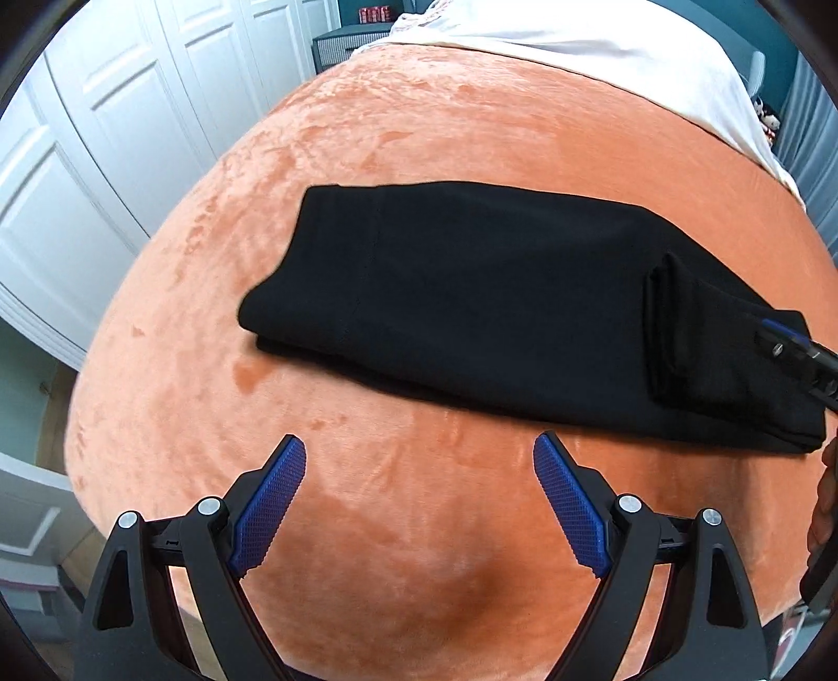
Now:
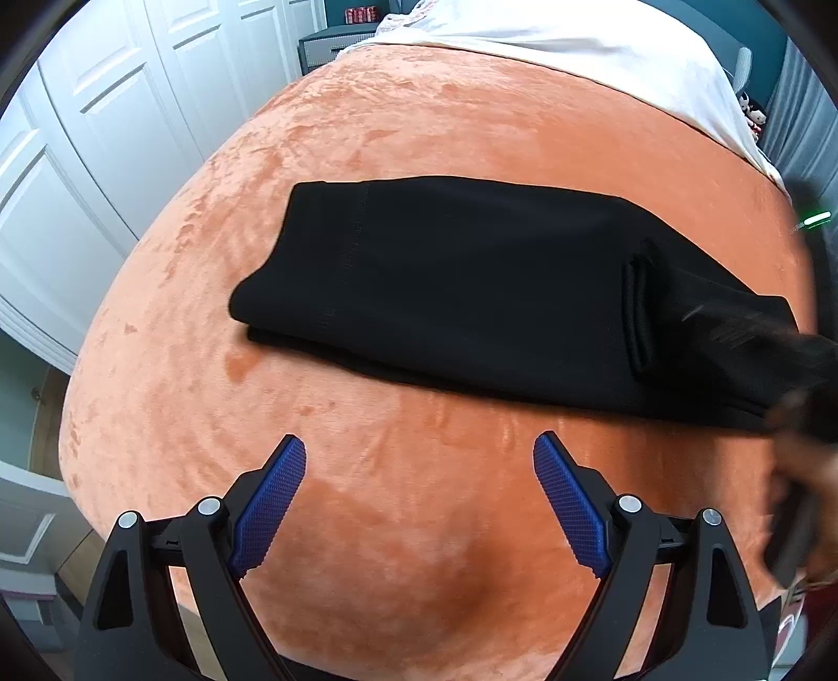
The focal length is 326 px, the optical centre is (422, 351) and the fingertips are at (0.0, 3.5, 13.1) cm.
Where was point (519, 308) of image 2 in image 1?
[539, 322]
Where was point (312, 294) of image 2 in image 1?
[325, 304]
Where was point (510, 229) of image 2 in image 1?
[530, 239]
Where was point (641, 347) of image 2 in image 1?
[660, 363]
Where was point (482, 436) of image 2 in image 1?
[497, 455]
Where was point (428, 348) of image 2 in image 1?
[445, 364]
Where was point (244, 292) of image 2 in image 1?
[254, 299]
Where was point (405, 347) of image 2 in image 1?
[420, 363]
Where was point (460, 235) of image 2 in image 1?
[479, 244]
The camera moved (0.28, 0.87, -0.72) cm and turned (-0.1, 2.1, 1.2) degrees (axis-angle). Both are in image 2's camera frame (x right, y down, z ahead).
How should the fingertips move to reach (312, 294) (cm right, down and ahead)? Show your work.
Match in image 1: (325, 304)
Lens distortion: too large to triangulate
Estimated depth: about 20.3 cm
Right of the camera: about -7.2 cm
Down from the camera: about -3.8 cm
Offset = (right, down, depth) - fingertips = (-7.2, -3.8, 20.3) - (0.0, 3.5, 13.1) = (-7.2, -7.3, 7.2) cm
Would the fingertips close on that exact spot? no
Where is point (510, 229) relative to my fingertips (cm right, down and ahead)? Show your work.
Match in image 1: (530, 239)
Lens distortion: small
Without the rotation = (530, 239) rotated by (0.1, -2.1, -1.2) degrees = (515, 238)
Parallax in y = 238 - 229 = 9 px, too small to triangulate
Estimated depth: about 25.2 cm
Right of the camera: about 7.4 cm
Down from the camera: about -10.2 cm
Offset = (right, down, depth) - fingertips = (7.4, -10.2, 25.2) - (0.0, 3.5, 13.1) = (7.4, -13.7, 12.1) cm
Would the fingertips close on that exact spot? no
